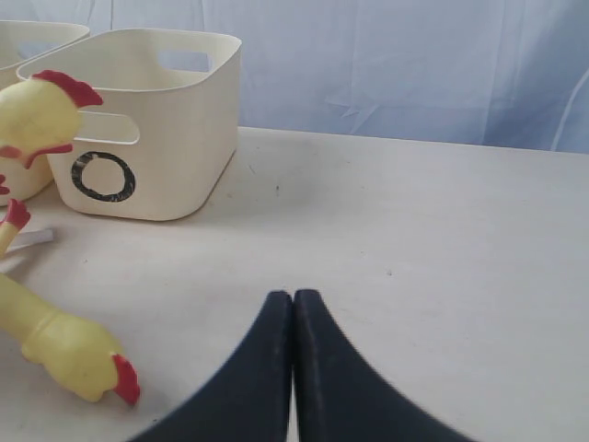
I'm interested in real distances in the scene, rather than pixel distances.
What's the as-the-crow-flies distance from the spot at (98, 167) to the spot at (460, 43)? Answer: 55.5 cm
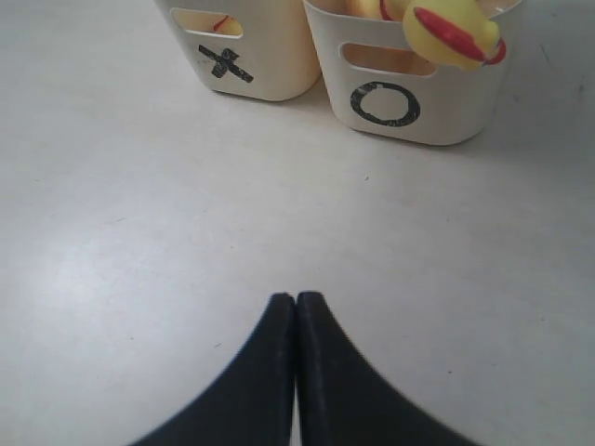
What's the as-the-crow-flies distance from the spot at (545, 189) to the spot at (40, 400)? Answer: 45.6 cm
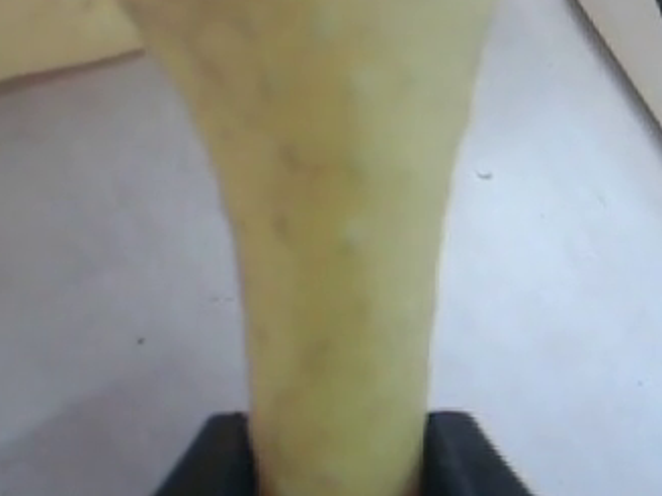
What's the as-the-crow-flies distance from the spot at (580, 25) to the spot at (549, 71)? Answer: 2.4 cm
